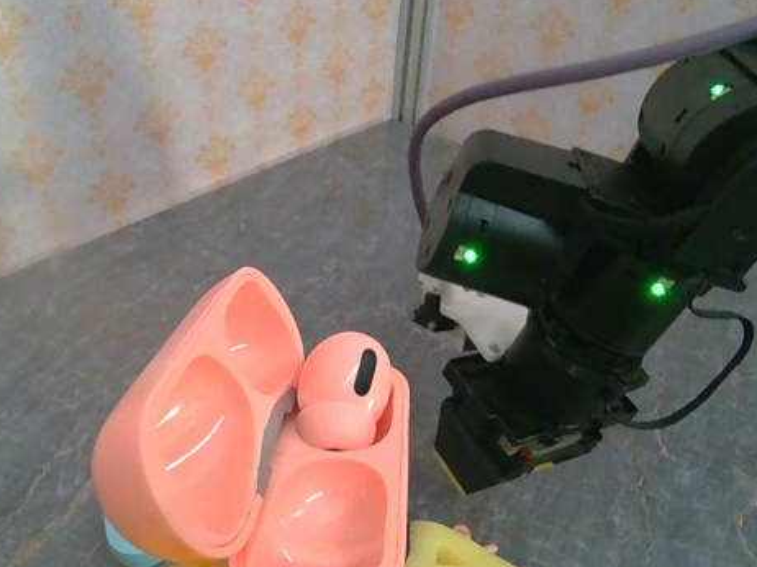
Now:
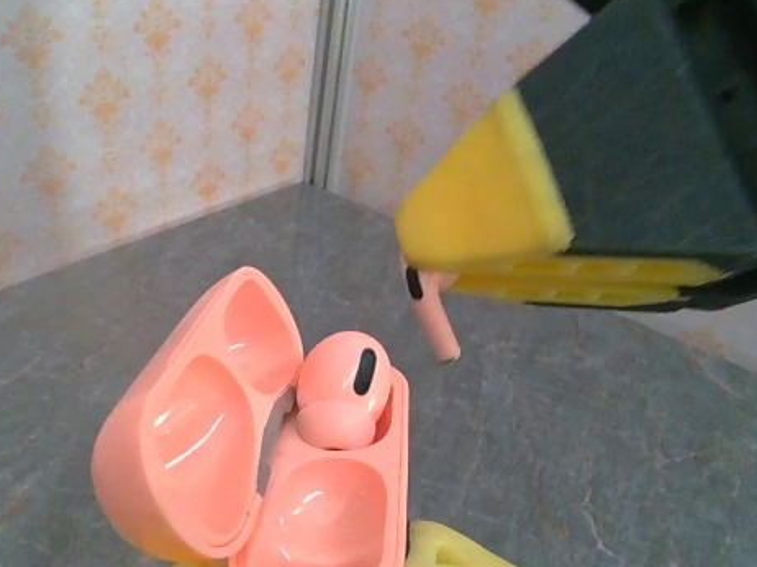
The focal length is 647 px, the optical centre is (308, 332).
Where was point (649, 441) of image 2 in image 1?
[727, 360]
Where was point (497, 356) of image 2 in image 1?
hidden
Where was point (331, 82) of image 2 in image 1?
[419, 18]
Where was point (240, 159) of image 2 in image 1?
[330, 100]
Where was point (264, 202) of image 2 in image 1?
[354, 140]
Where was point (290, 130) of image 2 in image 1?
[379, 68]
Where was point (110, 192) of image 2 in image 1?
[211, 137]
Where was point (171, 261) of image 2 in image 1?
[267, 199]
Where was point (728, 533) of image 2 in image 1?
out of view
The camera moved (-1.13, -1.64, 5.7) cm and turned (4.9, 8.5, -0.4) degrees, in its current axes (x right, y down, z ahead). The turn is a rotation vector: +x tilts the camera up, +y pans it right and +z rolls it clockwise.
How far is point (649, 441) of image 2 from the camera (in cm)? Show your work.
Match in image 1: (727, 360)
Lens distortion: small
With the camera's turn undone = (727, 360) rotated by (-4.9, -8.5, 0.4) degrees = (604, 414)
Parallax in x = 604 − 649 = -45 px
Pixels from centre = 604 − 308 = 296 px
Depth = (focal length × move right − pixels from centre × move ahead) ÷ parallax = (647 × (-1.13) − 296 × 5.7) ÷ (-45) = (-731.11 − 1687.2) ÷ (-45) = -2418.31 ÷ (-45) = 53.7 cm
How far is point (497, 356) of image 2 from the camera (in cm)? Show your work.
Match in image 1: hidden, so can't triangulate
Depth ≈ 62.3 cm
